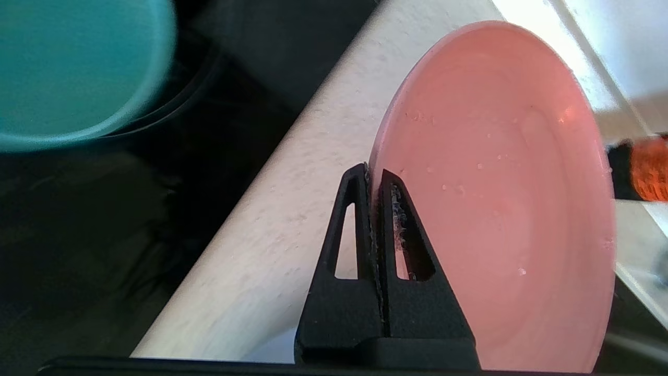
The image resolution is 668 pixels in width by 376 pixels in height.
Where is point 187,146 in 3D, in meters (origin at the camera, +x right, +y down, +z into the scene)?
(-0.097, -0.030, 0.221)

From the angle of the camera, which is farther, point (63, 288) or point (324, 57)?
point (324, 57)

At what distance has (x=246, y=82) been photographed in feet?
0.782

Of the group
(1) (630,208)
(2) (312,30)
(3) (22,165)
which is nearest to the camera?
(3) (22,165)

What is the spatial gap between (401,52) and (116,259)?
0.860 feet

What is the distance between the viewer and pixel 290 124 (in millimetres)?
254

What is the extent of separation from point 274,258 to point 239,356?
0.235 ft

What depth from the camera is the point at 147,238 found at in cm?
21.1

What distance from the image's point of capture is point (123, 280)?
0.676ft

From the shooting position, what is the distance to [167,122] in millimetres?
216

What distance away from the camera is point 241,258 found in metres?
0.236

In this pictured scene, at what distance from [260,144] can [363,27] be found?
13.0 centimetres

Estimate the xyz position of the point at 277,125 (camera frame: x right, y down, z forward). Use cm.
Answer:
(-4.2, -4.9, 24.9)

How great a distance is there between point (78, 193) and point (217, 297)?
0.105 m

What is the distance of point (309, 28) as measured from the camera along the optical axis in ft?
0.845

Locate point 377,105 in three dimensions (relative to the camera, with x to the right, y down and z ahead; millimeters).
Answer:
(34, -71, 280)

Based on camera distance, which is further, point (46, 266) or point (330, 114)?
point (330, 114)

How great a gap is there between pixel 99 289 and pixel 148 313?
0.032m

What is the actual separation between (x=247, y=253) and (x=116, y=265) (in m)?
0.079

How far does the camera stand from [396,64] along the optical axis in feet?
0.946

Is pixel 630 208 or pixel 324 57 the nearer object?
pixel 324 57

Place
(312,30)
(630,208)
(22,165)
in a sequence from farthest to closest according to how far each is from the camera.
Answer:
(630,208) > (312,30) > (22,165)

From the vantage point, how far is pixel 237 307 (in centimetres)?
23.5
